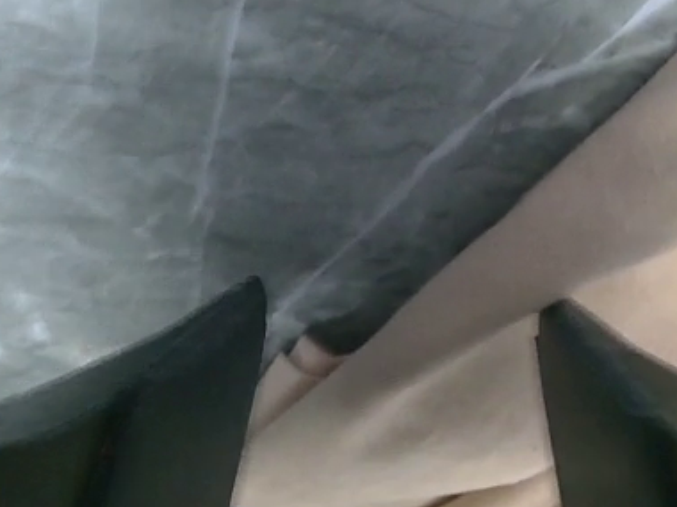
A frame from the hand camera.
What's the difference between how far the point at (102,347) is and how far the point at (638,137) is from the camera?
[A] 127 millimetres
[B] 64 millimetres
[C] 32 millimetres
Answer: C
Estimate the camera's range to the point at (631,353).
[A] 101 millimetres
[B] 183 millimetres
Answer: A
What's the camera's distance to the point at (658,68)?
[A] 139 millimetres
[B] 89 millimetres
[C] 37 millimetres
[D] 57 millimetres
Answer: A
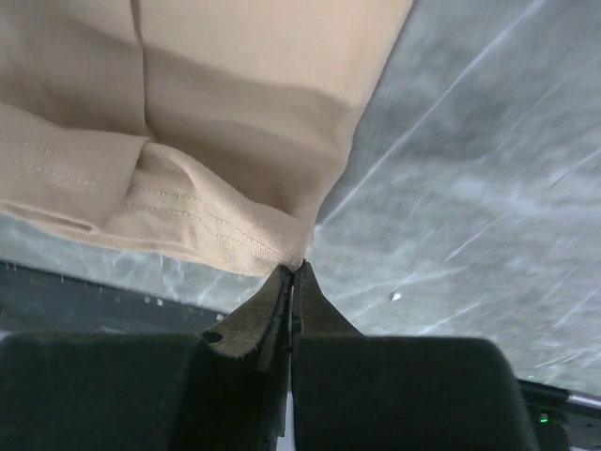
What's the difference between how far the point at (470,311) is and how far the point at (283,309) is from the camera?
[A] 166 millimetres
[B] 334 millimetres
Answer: A
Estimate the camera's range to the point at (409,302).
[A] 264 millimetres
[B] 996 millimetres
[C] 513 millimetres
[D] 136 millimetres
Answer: A
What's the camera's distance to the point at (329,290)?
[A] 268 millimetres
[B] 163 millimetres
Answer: A
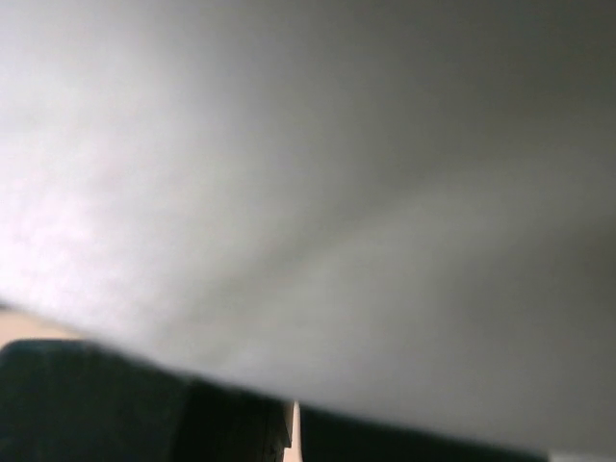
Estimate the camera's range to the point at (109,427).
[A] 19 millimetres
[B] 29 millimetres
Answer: B
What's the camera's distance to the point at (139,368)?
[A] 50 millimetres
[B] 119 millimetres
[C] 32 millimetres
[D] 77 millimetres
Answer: C
